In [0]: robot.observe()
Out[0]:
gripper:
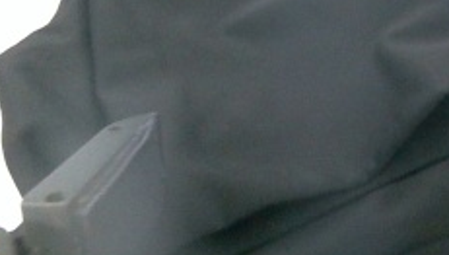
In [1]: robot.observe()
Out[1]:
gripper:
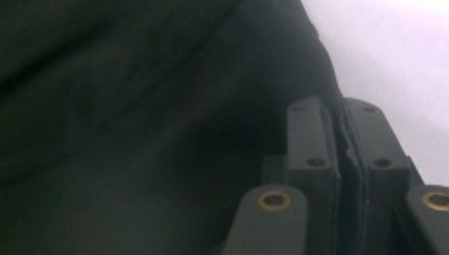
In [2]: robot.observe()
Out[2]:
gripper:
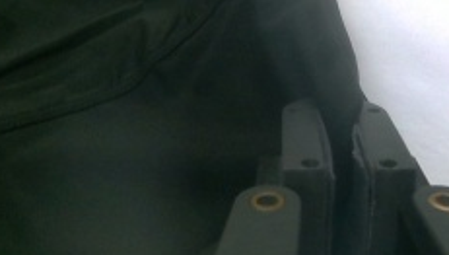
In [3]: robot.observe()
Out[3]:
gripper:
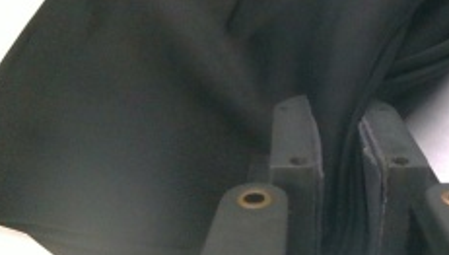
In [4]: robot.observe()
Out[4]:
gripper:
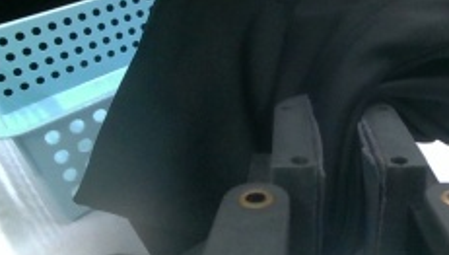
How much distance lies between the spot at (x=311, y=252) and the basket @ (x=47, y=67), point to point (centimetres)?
As the crow flies, the spot at (x=311, y=252) to the basket @ (x=47, y=67) is 42.7 cm.
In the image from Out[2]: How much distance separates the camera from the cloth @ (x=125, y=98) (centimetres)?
The distance from the camera to the cloth @ (x=125, y=98) comes out to 18.1 cm.
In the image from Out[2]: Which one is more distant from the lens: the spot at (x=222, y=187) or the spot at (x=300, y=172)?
When the spot at (x=222, y=187) and the spot at (x=300, y=172) are compared by camera distance, the farther is the spot at (x=222, y=187).
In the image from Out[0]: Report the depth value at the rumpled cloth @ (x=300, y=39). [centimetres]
Measured from the camera, the rumpled cloth @ (x=300, y=39) is 16.8 cm away.
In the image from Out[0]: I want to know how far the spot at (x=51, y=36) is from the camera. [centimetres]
The spot at (x=51, y=36) sits 19.5 cm from the camera.
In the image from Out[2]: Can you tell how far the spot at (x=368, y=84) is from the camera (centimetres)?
The estimated depth of the spot at (x=368, y=84) from the camera is 17.4 cm.
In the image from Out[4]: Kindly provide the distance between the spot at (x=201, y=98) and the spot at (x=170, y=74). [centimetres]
The distance from the spot at (x=201, y=98) to the spot at (x=170, y=74) is 1.8 cm.
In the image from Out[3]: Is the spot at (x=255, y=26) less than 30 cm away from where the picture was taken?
Yep.
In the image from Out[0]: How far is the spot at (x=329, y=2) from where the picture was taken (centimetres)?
The range from the camera to the spot at (x=329, y=2) is 17.2 cm.
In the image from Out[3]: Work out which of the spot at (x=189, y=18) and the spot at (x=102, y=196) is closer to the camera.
Looking at the spot at (x=189, y=18) and the spot at (x=102, y=196), what sits nearer the lens is the spot at (x=102, y=196).
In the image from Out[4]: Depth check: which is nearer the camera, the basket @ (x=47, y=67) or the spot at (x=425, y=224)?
Between the basket @ (x=47, y=67) and the spot at (x=425, y=224), the one more in the foreground is the spot at (x=425, y=224).
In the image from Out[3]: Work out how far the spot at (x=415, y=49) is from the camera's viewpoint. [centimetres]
The distance from the camera to the spot at (x=415, y=49) is 11.0 cm.
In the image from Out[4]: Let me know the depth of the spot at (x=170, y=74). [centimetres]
The depth of the spot at (x=170, y=74) is 18.5 cm.
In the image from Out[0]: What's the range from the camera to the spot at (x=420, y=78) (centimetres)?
The distance from the camera to the spot at (x=420, y=78) is 14.1 cm.
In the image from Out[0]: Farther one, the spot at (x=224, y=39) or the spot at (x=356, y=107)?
Of the spot at (x=224, y=39) and the spot at (x=356, y=107), the one farther from the camera is the spot at (x=224, y=39).
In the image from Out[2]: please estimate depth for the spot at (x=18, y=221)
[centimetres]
Relative to the camera, the spot at (x=18, y=221) sits at a depth of 16.0 cm.
